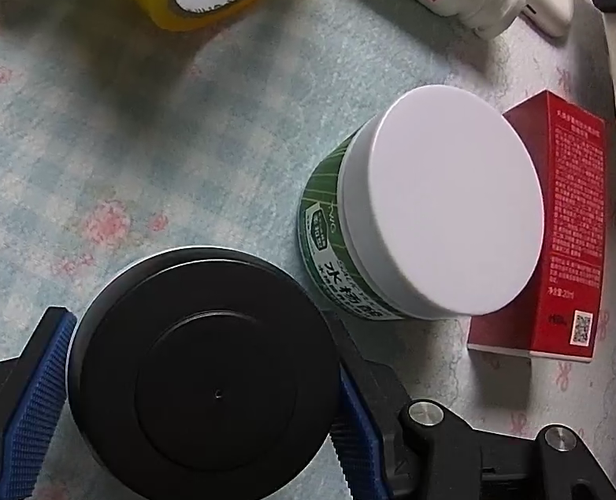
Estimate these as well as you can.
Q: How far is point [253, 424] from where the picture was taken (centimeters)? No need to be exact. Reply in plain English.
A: Relative to the camera, point [253, 424] sits at a depth of 9 cm.
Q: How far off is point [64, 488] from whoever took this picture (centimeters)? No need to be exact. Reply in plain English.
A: The z-distance from the camera to point [64, 488] is 13 cm.
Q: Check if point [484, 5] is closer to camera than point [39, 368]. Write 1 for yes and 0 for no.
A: 0
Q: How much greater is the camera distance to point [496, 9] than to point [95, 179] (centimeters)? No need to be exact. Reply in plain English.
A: The depth gap between point [95, 179] and the farther point [496, 9] is 5 cm.
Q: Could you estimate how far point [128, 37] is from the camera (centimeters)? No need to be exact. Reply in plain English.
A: The z-distance from the camera to point [128, 37] is 16 cm.
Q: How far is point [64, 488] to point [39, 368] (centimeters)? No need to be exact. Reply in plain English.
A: The 3D distance between point [64, 488] and point [39, 368] comes to 7 cm.
